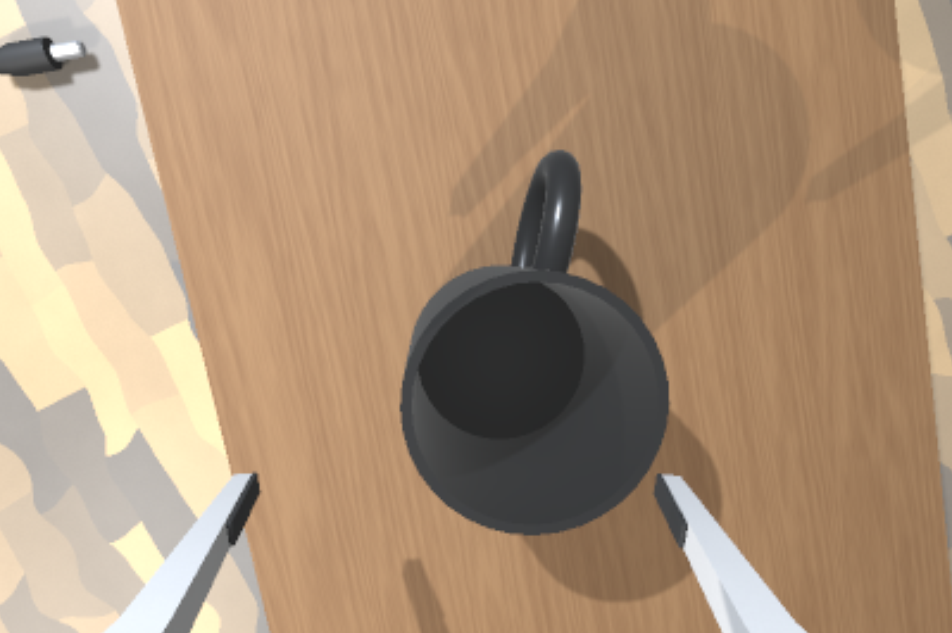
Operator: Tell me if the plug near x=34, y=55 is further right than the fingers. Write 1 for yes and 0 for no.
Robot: 0
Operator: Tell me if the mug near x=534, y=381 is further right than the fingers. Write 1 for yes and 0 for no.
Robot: 1
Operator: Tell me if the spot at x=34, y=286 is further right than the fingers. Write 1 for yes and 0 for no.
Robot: 0
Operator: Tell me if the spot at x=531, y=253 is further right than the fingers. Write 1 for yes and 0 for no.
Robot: 1
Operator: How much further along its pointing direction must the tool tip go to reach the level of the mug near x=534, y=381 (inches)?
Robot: 3.1 in
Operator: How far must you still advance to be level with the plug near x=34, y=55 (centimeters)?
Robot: 9.8 cm
